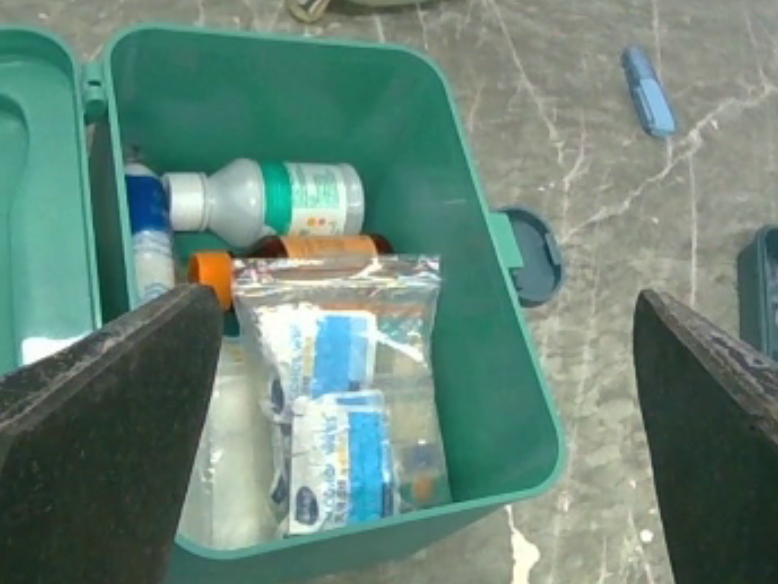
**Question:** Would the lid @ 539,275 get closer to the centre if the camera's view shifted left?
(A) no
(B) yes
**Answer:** (A) no

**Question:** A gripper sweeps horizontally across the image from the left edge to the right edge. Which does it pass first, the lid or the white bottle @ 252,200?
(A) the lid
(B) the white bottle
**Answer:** (B) the white bottle

